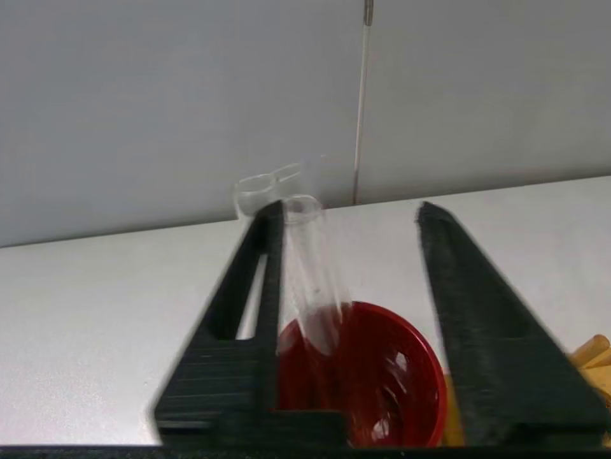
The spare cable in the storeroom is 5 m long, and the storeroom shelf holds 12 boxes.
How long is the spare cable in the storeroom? 5 m
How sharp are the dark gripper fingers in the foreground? They look blurry and out of focus.
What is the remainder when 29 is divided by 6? The remainder is 5, because 6 times 4 is 24 and 29 minus 24 is 5.
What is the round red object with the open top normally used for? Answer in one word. Holding
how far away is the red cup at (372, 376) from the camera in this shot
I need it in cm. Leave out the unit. 21.7
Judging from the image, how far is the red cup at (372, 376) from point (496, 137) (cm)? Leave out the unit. 22.2
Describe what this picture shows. Two dark gripper fingers reach over a white surface with clear, glass-like objects and a round red container, in front of a grey panel.
